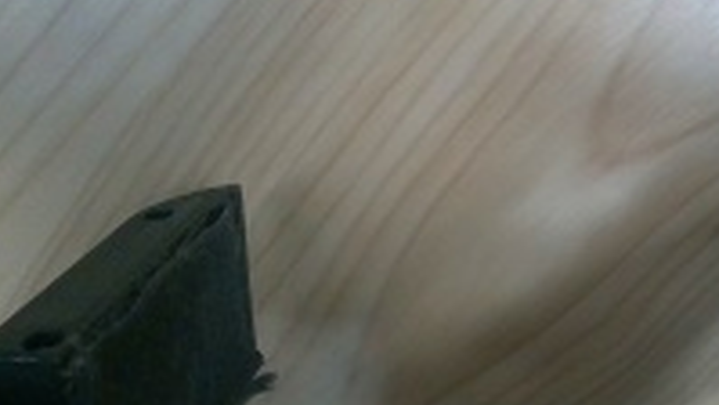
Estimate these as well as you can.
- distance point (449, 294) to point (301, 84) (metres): 0.039
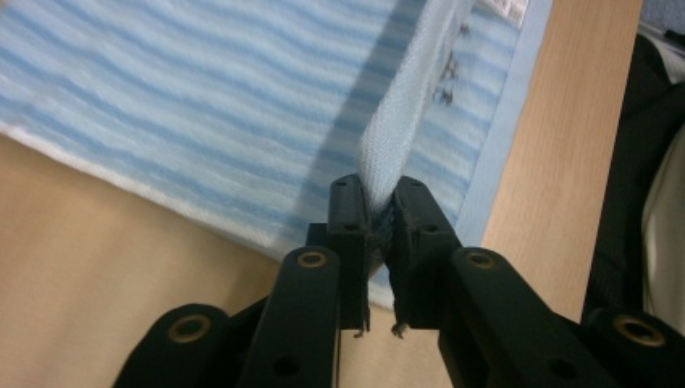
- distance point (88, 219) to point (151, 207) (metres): 0.027
